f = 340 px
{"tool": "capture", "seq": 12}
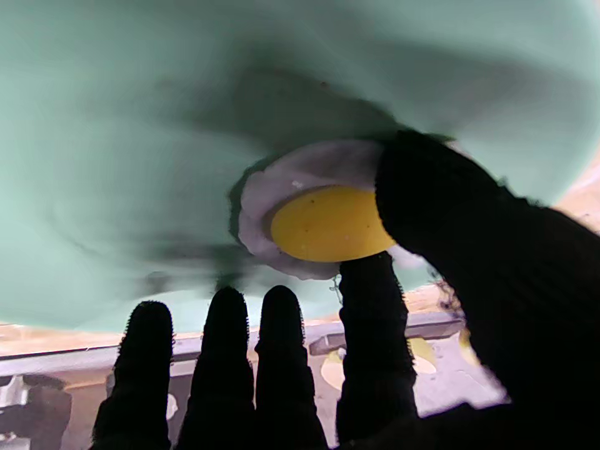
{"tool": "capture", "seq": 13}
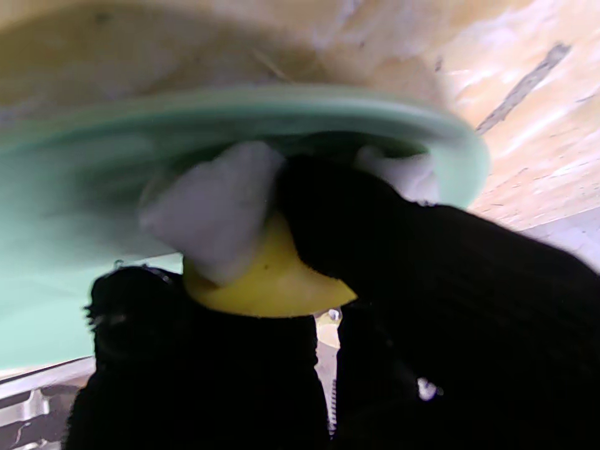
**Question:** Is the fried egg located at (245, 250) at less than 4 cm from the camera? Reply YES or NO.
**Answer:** NO.

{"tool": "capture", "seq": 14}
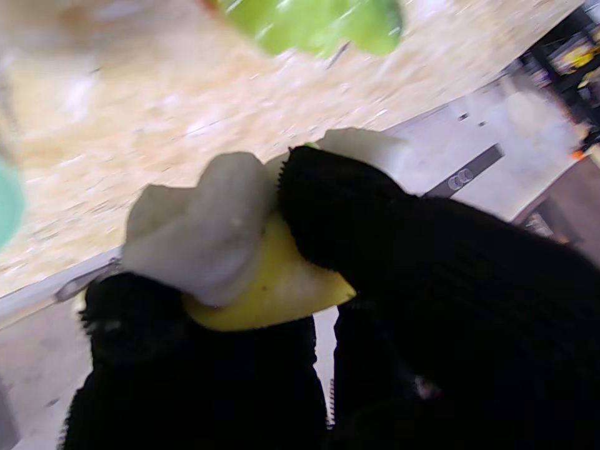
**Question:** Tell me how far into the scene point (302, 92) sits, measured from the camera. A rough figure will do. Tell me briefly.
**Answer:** Around 31 cm.

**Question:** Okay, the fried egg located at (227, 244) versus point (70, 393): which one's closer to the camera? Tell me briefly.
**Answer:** The fried egg located at (227, 244) is closer to the camera.

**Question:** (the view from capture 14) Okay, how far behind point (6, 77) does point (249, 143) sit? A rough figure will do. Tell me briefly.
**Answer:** 20 cm more distance.

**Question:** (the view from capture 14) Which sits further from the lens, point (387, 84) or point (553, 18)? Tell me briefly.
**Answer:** Point (553, 18) is the farther one.

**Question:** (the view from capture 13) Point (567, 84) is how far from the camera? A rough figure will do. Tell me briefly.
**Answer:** About 11 cm.

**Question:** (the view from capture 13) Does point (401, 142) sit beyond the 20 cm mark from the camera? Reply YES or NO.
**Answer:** NO.

